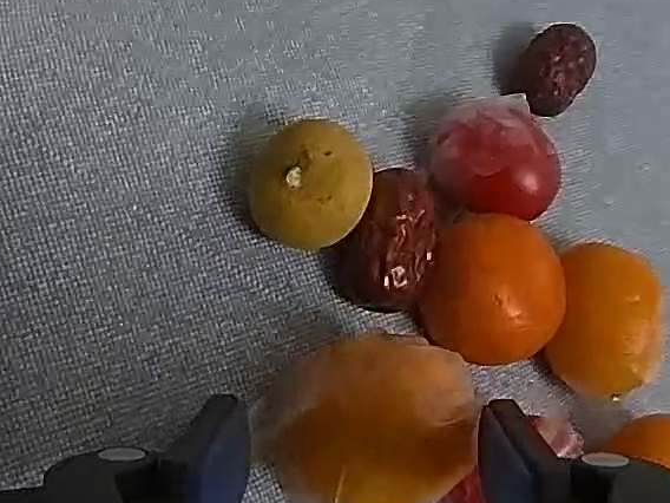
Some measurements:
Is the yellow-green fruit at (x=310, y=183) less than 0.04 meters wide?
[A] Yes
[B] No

[A] Yes

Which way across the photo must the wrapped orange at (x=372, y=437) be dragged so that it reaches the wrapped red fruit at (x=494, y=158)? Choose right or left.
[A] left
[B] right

[B] right

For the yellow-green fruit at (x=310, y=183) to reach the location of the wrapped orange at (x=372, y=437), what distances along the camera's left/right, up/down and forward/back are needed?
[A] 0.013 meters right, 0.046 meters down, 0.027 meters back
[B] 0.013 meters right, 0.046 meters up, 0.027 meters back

[A] 0.013 meters right, 0.046 meters down, 0.027 meters back

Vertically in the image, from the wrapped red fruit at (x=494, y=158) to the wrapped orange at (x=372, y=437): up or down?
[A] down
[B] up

[A] down

